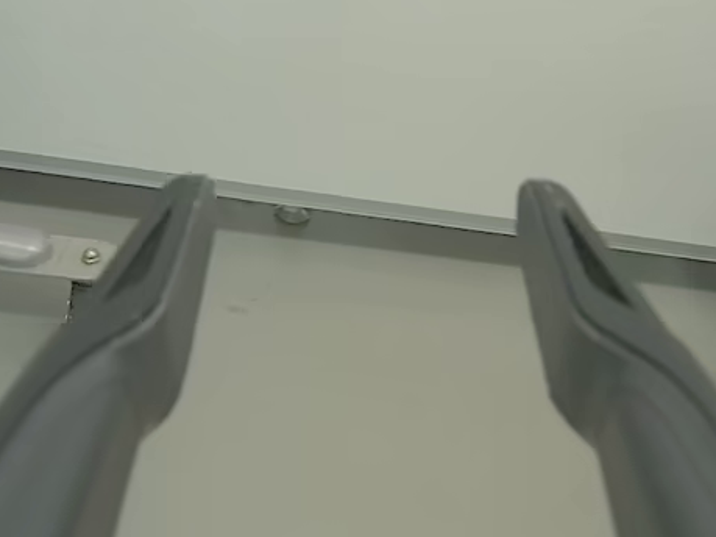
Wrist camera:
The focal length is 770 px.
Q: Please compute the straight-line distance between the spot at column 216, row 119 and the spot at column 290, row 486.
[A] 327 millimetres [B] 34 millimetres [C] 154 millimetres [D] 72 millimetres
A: A
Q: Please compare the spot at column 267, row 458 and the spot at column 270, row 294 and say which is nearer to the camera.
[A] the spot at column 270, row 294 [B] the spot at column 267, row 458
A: B
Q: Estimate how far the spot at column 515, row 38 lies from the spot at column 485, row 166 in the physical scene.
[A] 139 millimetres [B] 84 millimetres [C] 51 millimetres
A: A
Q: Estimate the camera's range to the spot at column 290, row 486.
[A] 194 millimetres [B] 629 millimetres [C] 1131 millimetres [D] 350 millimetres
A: B
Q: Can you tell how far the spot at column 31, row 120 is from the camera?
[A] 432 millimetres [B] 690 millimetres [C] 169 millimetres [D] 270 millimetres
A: B
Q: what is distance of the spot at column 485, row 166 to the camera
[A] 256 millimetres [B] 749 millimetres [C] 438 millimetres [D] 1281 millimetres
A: B
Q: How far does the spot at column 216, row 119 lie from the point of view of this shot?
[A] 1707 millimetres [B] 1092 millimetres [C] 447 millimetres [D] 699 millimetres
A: D
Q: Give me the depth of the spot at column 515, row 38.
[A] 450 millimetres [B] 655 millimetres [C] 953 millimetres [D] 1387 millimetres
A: B
